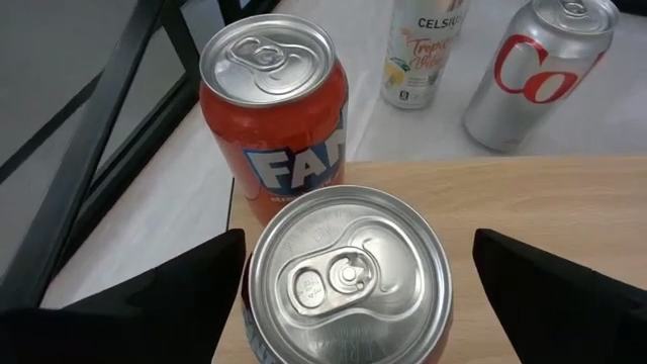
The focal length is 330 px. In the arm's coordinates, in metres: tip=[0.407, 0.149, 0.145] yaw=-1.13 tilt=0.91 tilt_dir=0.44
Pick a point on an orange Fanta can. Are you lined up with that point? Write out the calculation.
Orange Fanta can: at (273, 111)
Spot straight below the gripper: (356, 242)
Offset right in the image ≈ -0.030 m
Offset up in the image ≈ 0.047 m
Image right, in the arm's axes = (cos(yaw), sin(yaw)) = (cos(-1.13), sin(-1.13)) = (0.427, -0.904)
Image up, in the arm's axes = (-sin(yaw), cos(yaw)) = (0.904, 0.427)
Move = offset right × image right + offset up × image up = -0.030 × (0.427, -0.904) + 0.047 × (0.904, 0.427) = (0.030, 0.047) m
New position = tip + move = (0.407, 0.149) + (0.030, 0.047) = (0.437, 0.196) m
Distance to move = √(0.030² + 0.047²) = 0.056 m
Lined up (within 0.02 m)? 0.056 ≥ 0.02, so no
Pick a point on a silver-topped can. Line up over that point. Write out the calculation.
Silver-topped can: at (348, 278)
Spot straight below the gripper: (356, 242)
Offset right in the image ≈ -0.004 m
Offset up in the image ≈ -0.016 m
Image right, in the arm's axes = (cos(yaw), sin(yaw)) = (cos(-1.13), sin(-1.13)) = (0.427, -0.904)
Image up, in the arm's axes = (-sin(yaw), cos(yaw)) = (0.904, 0.427)
Move = offset right × image right + offset up × image up = -0.004 × (0.427, -0.904) + (-0.016) × (0.904, 0.427) = (-0.016, -0.003) m
New position = tip + move = (0.407, 0.149) + (-0.016, -0.003) = (0.391, 0.146) m
Distance to move = √((-0.016)² + (-0.003)²) = 0.016 m
Already lined up (within 0.02 m)? 0.016 < 0.02, so yes
